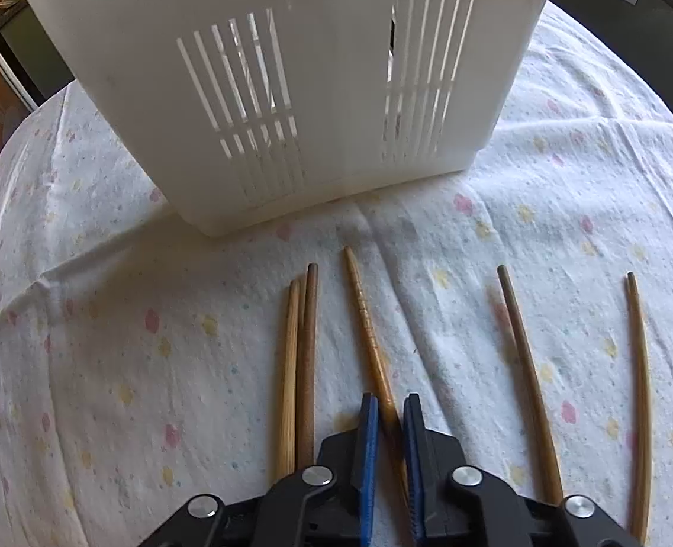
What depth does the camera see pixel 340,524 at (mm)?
62 millimetres.
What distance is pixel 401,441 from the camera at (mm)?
116 millimetres.
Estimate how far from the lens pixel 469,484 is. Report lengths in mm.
66 millimetres.
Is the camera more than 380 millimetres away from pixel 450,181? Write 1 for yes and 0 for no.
0
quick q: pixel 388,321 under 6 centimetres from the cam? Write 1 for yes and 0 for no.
0
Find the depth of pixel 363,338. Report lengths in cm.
13.4 centimetres.
